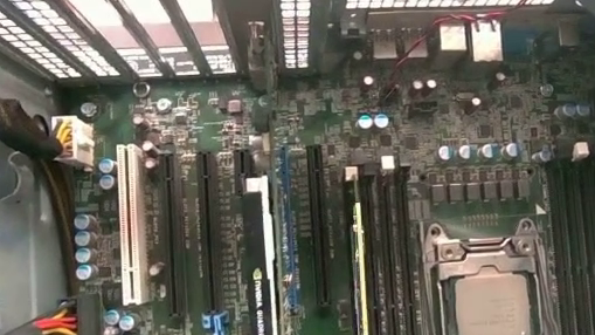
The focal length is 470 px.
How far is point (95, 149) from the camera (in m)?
0.260
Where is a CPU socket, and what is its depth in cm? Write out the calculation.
Location: (491, 312)
Edge pixels: (424, 314), (549, 300)
Size in the image = sqrt((549 - 424)**2 + (314 - 300)**2) = 126 px
Actual size ~ 7.6 cm
Depth = focal length * actual size / size in the image = 470 * 7.6 / 126 = 28.3 cm
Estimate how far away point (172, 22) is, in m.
0.201
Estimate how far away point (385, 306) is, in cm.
26.6
